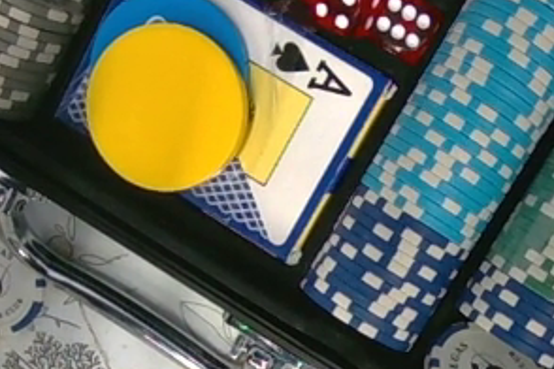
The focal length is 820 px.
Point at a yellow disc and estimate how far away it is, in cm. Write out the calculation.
Position in the image: (170, 104)
Edge pixels: (106, 49), (224, 166)
Apparent size = sqrt((224 - 106)**2 + (166 - 49)**2) = 166 px
Real size ~ 5.0 cm
Distance = focal length * real size / apparent size = 820 * 5.0 / 166 = 24.7 cm
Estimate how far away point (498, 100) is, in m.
0.224
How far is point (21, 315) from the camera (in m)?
0.301
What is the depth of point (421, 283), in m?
0.237
